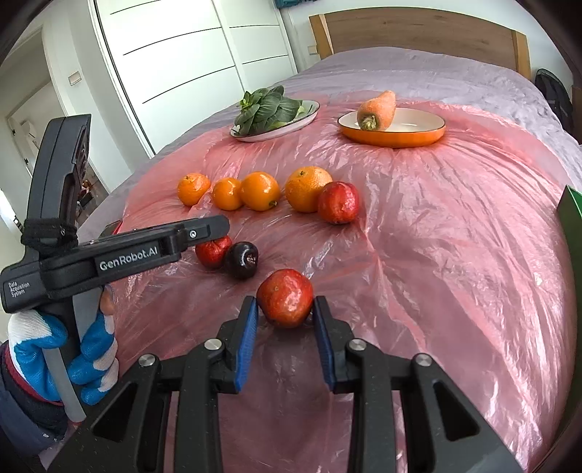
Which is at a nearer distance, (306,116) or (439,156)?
(439,156)

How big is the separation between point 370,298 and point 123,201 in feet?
1.601

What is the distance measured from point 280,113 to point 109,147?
1.428 metres

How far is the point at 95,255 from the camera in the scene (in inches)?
3.03

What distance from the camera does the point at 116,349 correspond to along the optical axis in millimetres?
135

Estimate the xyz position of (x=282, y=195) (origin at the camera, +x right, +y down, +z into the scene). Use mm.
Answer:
(-1, -50, 226)

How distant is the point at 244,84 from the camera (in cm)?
112.7

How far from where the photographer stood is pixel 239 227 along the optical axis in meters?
0.207

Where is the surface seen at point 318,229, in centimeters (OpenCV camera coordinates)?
(2.7, -1.1, 17.3)

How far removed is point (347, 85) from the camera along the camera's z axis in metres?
0.534

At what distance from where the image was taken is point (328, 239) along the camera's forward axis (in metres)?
0.158

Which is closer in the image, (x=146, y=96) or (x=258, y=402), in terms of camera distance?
(x=258, y=402)

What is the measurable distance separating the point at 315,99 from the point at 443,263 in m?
0.488

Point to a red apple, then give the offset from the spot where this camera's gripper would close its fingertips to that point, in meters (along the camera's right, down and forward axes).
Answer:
(286,298), offset (0.000, -0.009, -0.019)

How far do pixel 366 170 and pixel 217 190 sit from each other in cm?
15.5

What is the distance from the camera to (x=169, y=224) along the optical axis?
0.134 m

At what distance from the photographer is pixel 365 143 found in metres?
0.258

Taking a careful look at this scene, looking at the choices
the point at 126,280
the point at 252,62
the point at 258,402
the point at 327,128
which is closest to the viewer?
the point at 258,402
